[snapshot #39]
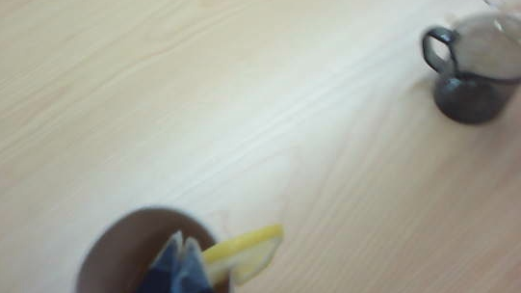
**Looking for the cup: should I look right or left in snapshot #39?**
right

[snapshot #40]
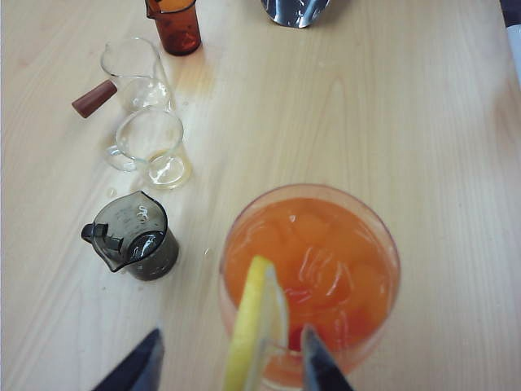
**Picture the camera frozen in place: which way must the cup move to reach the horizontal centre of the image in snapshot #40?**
right

